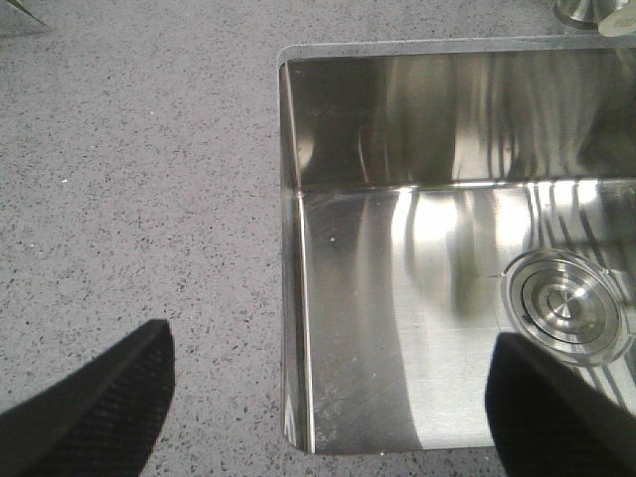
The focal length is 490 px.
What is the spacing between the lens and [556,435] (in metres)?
0.084

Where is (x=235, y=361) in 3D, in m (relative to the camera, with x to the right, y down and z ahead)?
(-0.040, 0.081, 0.278)

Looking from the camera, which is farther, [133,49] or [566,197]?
[566,197]

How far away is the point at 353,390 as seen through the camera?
47.9cm

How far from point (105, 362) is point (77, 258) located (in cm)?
25.2

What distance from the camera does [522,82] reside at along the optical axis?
1.596 ft

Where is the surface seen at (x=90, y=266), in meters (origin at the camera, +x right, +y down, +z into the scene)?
(-0.137, 0.031, 0.313)

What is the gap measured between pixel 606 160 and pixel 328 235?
0.359 metres

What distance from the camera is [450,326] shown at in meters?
0.436

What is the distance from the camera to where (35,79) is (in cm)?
41.8

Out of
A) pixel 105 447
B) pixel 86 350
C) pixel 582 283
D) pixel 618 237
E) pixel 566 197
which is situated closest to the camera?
pixel 105 447

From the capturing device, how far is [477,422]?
45.7 cm

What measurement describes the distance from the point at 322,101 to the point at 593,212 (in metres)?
0.332

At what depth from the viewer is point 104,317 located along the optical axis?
0.962 feet

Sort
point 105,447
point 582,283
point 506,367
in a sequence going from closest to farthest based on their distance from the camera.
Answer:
point 105,447
point 506,367
point 582,283

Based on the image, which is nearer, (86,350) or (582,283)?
(86,350)

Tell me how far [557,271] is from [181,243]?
39.5cm

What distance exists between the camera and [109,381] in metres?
0.084

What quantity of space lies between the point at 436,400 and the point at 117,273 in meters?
0.318

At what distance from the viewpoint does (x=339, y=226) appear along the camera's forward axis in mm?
559

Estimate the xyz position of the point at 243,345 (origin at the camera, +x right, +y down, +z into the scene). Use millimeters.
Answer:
(-36, 74, 283)

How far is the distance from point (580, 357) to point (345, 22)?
1.358 feet
